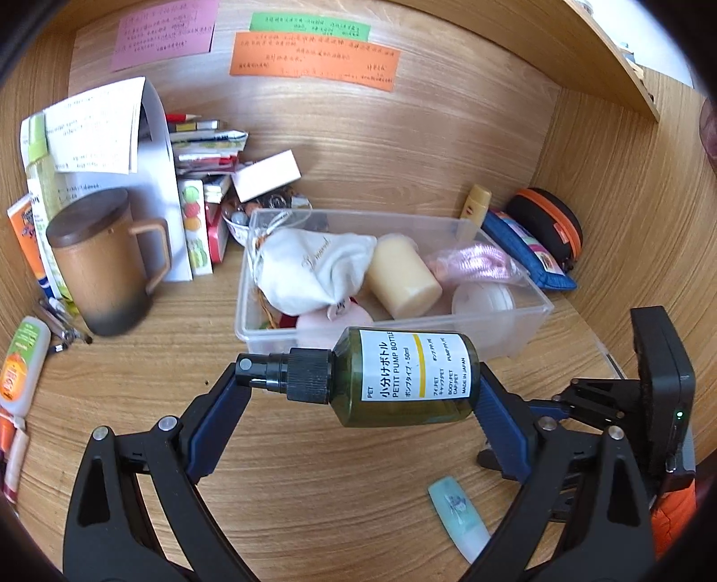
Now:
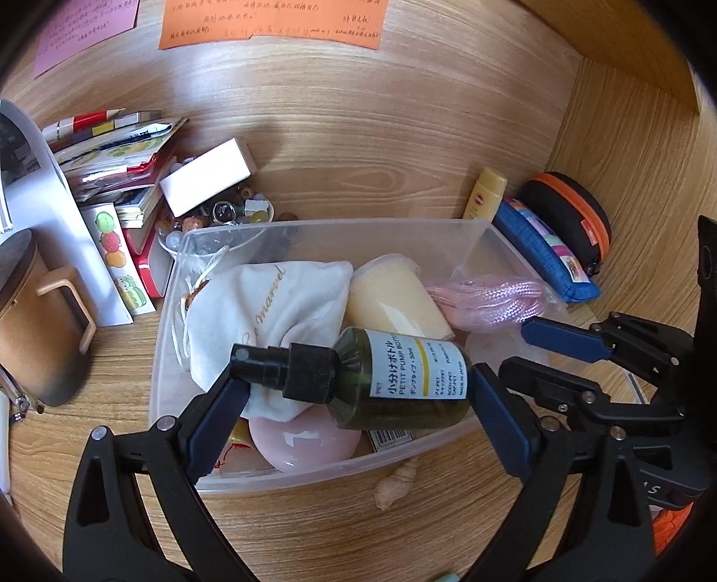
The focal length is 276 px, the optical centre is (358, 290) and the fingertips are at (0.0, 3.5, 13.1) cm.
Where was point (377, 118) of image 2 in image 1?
[390, 144]
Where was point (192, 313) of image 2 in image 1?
[266, 253]
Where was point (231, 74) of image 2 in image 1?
[285, 102]
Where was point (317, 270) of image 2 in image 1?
[352, 236]
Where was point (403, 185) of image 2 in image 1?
[409, 197]
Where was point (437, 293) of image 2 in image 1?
[430, 261]
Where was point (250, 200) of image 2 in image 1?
[295, 197]
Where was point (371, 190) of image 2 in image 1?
[384, 200]
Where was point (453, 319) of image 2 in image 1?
[441, 278]
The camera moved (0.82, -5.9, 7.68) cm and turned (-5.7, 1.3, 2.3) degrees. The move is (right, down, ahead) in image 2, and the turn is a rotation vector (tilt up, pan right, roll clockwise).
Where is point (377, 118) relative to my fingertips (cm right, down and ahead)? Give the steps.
In image 1: (390, 144)
Lens distortion: too large to triangulate
Depth ≈ 25.1 cm
Right of the camera ≈ 2.0 cm
Down from the camera ≈ -18.2 cm
Offset = (right, down, depth) - fingertips = (2.0, -18.2, 25.1) - (0.0, 3.5, 13.1) = (2.0, -21.7, 12.0) cm
Is that point where the fingertips would close? no
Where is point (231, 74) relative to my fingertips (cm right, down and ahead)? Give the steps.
In image 1: (285, 102)
Lens distortion: too large to triangulate
Depth ≈ 17.3 cm
Right of the camera ≈ -11.6 cm
Down from the camera ≈ -19.7 cm
Offset = (right, down, depth) - fingertips = (-11.6, -19.7, 17.3) - (0.0, 3.5, 13.1) = (-11.6, -23.2, 4.2) cm
Is that point where the fingertips would close? no
